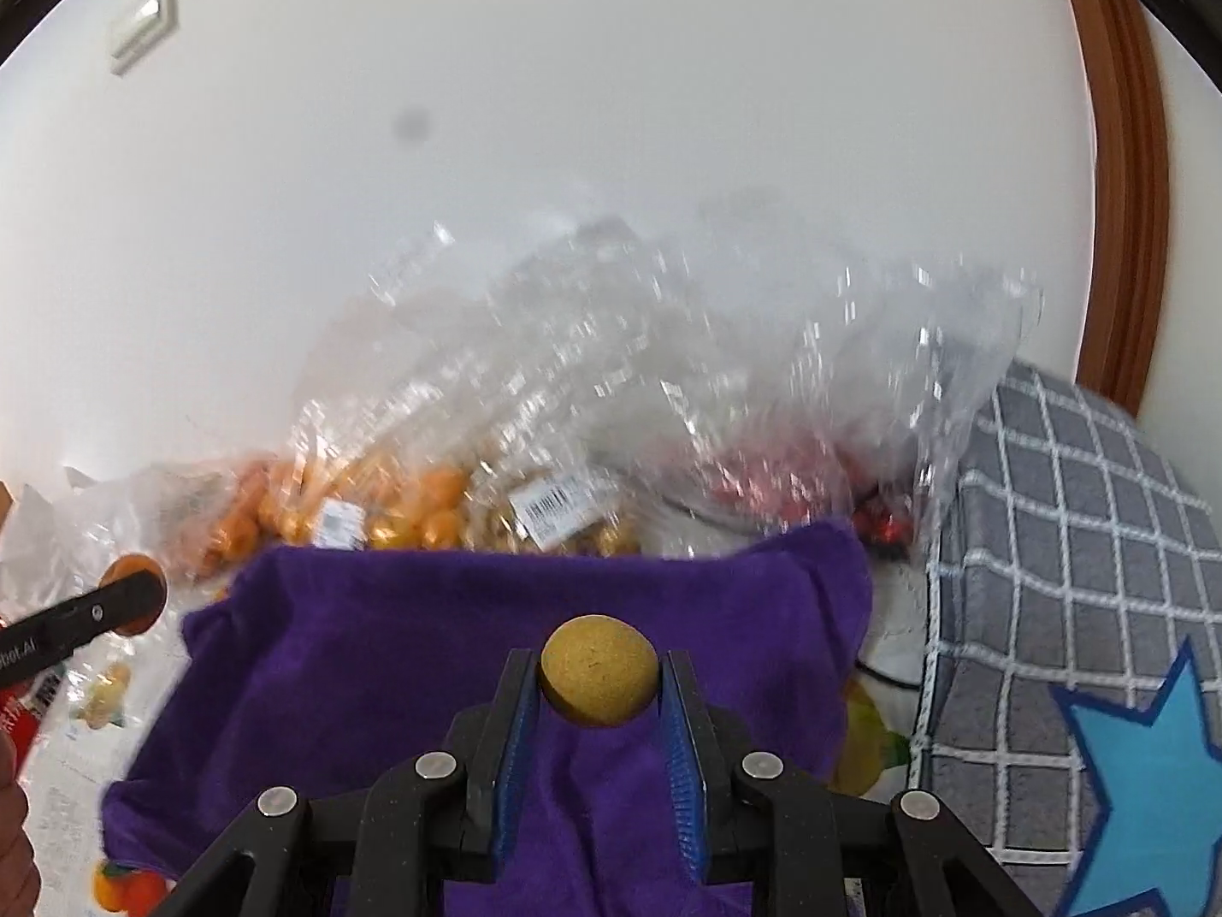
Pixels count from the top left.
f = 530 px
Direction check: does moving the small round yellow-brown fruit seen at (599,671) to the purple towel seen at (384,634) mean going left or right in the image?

left

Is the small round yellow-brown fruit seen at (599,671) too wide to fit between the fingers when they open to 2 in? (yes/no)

No.

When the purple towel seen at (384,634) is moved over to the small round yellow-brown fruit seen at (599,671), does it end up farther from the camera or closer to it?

closer

